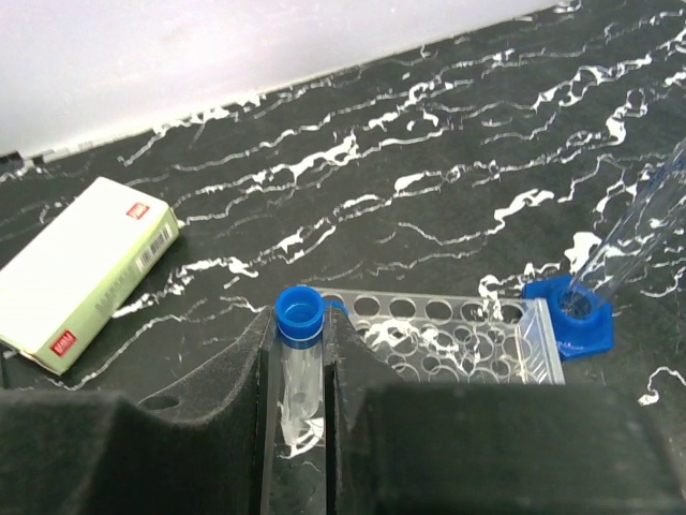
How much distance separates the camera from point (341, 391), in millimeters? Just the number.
79

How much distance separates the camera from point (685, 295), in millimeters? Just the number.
295

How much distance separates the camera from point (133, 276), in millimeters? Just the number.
274

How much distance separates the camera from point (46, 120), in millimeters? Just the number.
393

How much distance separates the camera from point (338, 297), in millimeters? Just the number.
279

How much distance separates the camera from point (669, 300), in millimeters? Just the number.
292

